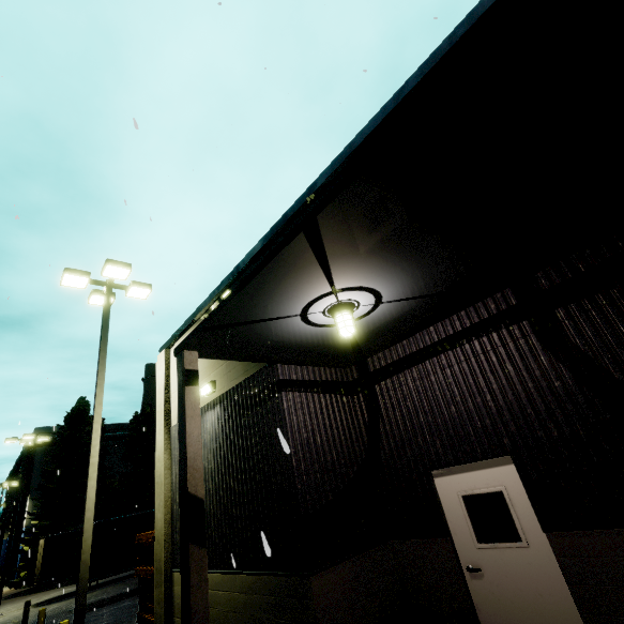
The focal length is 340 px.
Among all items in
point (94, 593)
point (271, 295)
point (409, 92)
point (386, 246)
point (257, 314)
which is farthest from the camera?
point (94, 593)

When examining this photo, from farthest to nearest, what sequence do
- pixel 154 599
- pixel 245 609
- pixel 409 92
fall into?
pixel 154 599 > pixel 245 609 > pixel 409 92

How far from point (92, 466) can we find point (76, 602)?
8.66 feet

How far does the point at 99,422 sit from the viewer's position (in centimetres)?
904

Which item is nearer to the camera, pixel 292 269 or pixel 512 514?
pixel 292 269

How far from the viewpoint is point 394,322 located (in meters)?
5.99

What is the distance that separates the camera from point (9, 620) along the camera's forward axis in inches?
726

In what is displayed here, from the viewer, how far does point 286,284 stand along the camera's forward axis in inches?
164

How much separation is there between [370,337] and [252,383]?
2726 millimetres

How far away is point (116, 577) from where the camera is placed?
25479 mm

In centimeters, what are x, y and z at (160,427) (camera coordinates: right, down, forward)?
(-455, 346, 1036)

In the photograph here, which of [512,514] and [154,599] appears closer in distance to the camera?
[512,514]

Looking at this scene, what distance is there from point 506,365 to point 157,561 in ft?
31.7

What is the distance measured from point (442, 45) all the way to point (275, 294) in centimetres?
418

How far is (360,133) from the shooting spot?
570cm

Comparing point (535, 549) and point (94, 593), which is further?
point (94, 593)

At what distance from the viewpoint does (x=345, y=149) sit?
5.92m

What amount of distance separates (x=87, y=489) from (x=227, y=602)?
4.26 meters

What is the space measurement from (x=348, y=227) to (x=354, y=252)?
0.46 m

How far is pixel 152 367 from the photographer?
62.3 meters

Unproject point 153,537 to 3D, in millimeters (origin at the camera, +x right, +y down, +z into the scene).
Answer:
(-4592, 6541, 10082)

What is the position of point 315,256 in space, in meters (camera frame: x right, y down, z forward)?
(0.04, -0.62, 3.77)

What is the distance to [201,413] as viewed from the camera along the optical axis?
8.84m
